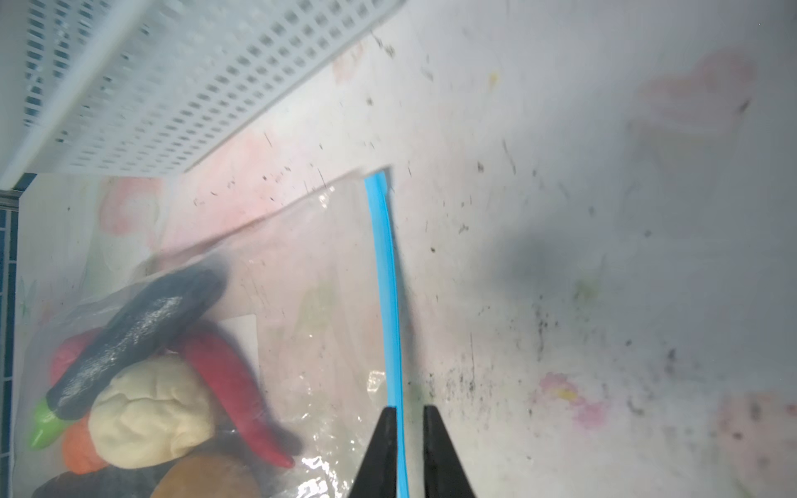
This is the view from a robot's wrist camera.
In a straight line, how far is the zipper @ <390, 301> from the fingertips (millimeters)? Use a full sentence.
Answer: The zipper @ <390, 301> lies roughly 76 millimeters from the fingertips.
